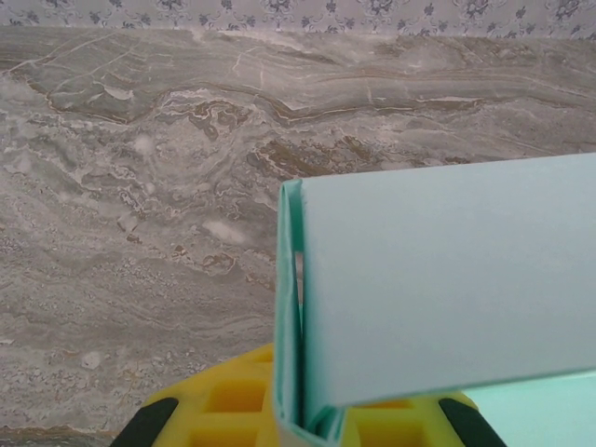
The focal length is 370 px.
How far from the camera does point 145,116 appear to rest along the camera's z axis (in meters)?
0.321

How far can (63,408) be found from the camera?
0.664ft

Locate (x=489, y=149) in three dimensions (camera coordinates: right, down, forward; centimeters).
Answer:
(17.1, -6.8, 33.3)

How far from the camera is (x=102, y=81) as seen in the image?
0.340 metres

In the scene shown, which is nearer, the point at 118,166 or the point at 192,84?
the point at 118,166

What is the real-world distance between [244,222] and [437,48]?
0.309 metres

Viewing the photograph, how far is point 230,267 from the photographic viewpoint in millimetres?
254

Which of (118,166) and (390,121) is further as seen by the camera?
(390,121)

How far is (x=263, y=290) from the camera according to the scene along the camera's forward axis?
24.7 cm

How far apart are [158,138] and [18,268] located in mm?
140

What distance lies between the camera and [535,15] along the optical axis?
1.448ft

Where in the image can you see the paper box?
(447, 289)

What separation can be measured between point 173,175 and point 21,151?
0.411 ft

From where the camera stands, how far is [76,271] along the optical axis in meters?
0.244

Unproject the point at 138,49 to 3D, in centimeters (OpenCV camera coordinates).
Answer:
(-16.7, -17.7, 36.8)

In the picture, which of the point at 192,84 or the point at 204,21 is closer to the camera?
the point at 192,84

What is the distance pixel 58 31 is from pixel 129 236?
269mm

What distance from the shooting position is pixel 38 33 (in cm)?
36.9
